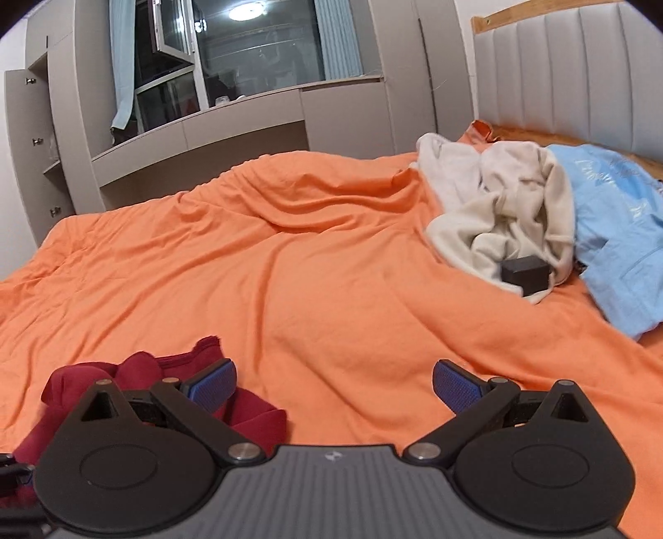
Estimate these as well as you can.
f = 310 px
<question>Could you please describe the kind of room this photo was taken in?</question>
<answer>It appears to be a bedroom with built-in cabinets and a window.</answer>
<question>I'd like the distance from the camera to the small black box at (524, 272). Roughly is fine.</question>
<answer>351 millimeters</answer>
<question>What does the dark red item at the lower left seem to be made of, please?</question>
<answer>It seems to be made of soft fabric.</answer>
<question>Does the gap between the lens and point (238, 269) exceed 300 millimeters? Yes or no?</question>
<answer>yes</answer>
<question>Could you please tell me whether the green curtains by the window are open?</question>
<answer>They're open, but light blue, not green.</answer>
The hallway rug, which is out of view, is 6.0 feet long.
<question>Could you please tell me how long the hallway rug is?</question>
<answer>6.0 feet</answer>
<question>what is distance between the small black box at (524, 272) and the grey padded headboard at (560, 83)
Roughly is fine.</question>
<answer>774 millimeters</answer>
